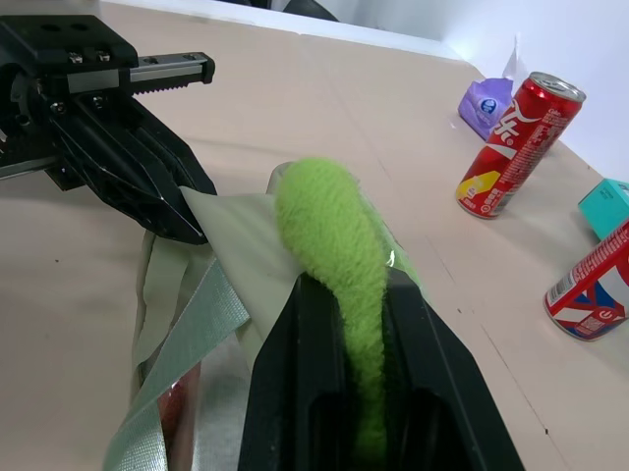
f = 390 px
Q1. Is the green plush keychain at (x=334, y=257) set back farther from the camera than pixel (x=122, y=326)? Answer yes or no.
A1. No

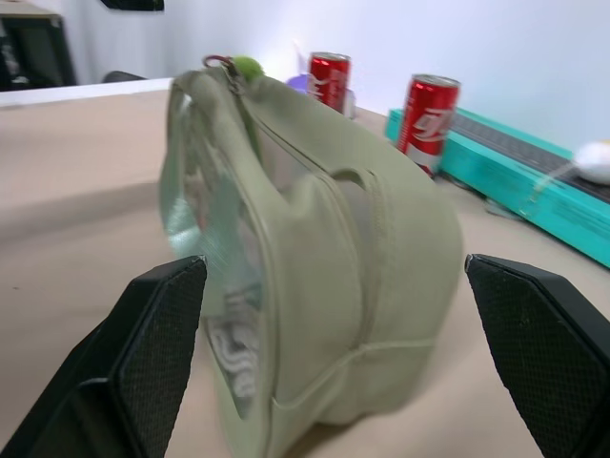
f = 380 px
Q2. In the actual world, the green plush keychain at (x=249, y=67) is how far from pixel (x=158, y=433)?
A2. Approximately 8.2 inches

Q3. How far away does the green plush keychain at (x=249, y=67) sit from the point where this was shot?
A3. Approximately 9.0 inches

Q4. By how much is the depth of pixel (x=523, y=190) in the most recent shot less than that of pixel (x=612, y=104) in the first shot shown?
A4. 5.1 inches

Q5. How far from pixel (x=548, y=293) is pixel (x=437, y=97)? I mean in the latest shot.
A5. Approximately 14.9 inches

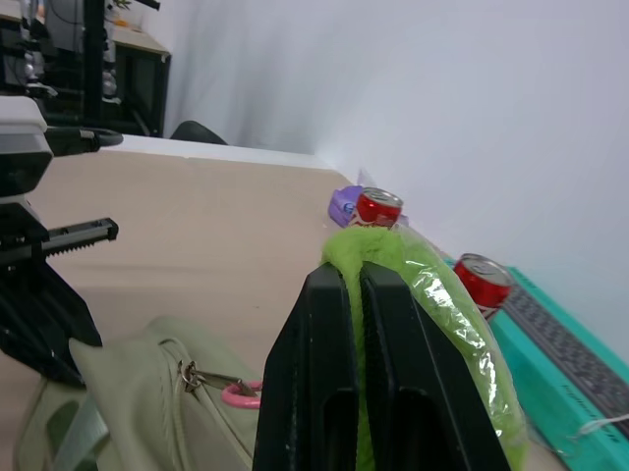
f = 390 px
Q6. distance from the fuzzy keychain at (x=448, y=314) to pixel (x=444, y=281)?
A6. Approximately 0.4 inches

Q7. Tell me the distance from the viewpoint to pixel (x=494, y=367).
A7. Approximately 3.4 inches

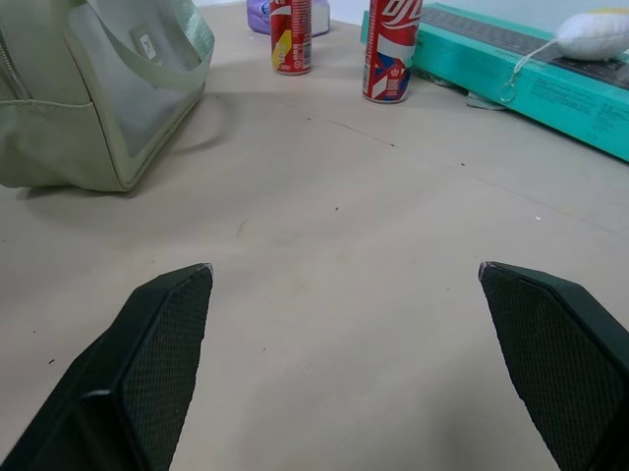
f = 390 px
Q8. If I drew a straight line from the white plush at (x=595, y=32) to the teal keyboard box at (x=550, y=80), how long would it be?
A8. Approximately 3.0 inches

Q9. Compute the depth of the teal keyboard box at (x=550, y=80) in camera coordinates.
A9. Approximately 14.3 inches

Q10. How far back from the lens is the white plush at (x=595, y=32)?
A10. Approximately 14.9 inches

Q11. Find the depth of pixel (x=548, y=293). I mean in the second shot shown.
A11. Approximately 2.8 inches

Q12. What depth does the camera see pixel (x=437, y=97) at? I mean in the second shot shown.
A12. Approximately 15.9 inches

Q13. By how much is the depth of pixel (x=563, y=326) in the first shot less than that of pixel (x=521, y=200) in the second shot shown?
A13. 3.5 inches

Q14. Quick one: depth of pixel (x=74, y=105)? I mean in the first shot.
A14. Approximately 5.7 inches

